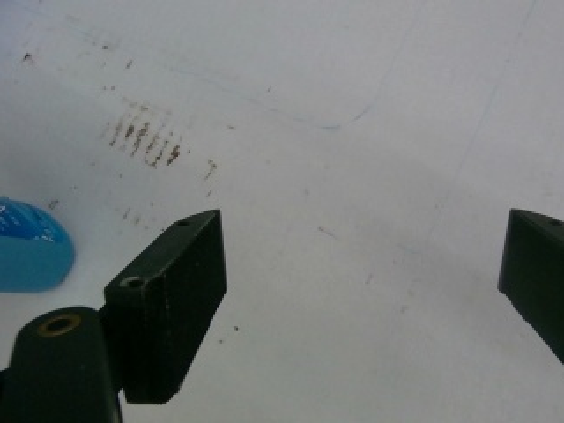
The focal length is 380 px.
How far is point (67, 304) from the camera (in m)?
0.269
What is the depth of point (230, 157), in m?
0.275
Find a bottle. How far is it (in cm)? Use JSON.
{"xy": [2, 247], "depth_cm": 22.3}
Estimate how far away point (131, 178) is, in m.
0.285
